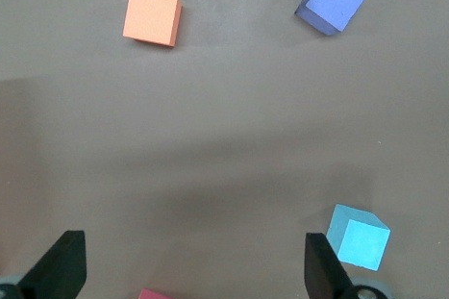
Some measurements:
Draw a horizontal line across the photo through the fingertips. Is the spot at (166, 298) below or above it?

The spot at (166, 298) appears below the fingertips in the photo.

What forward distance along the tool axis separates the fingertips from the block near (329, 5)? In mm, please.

320 mm.

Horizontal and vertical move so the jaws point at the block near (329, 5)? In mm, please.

It needs 147 mm to the right and 155 mm up.

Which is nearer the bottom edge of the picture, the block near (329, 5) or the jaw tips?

The jaw tips are closer to the bottom edge than the block near (329, 5).

